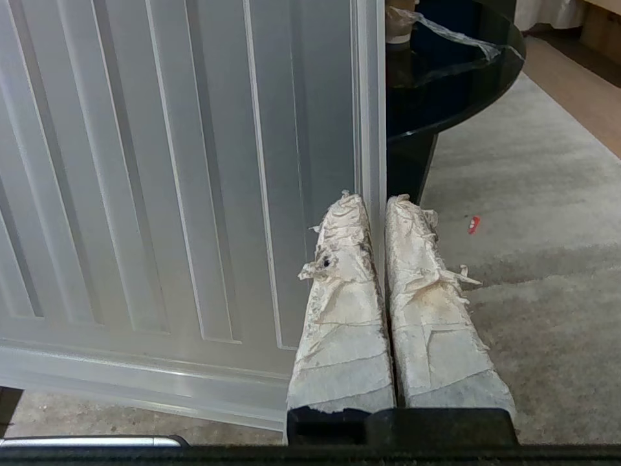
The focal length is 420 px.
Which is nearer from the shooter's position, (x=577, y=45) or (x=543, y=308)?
(x=543, y=308)

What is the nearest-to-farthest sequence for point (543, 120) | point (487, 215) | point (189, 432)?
point (189, 432), point (487, 215), point (543, 120)

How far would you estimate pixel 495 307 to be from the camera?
849 millimetres

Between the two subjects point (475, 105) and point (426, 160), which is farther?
point (426, 160)

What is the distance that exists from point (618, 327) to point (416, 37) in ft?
2.277

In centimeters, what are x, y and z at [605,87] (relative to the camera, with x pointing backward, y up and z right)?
(-148.6, 54.8, 110.5)

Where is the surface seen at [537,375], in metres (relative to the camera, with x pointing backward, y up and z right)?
(-0.731, -0.260, 0.413)

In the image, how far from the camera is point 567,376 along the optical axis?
0.723 metres

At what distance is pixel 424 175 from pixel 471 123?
26.04 inches

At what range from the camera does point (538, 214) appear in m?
1.036

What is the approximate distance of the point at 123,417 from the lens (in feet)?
2.533

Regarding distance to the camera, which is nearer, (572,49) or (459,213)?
(459,213)

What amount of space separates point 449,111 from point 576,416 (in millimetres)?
551

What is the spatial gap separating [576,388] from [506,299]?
212 mm

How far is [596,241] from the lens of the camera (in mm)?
947

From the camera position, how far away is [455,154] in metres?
1.268

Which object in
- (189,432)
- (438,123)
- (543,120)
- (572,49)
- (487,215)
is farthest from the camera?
(572,49)

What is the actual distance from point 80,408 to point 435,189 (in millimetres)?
960

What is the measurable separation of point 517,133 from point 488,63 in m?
0.708

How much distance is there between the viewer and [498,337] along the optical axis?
797mm

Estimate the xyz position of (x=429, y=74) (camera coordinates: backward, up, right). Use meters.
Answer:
(-0.709, 0.274, 0.205)

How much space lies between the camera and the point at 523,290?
2.854ft

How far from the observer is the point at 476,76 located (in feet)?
2.259
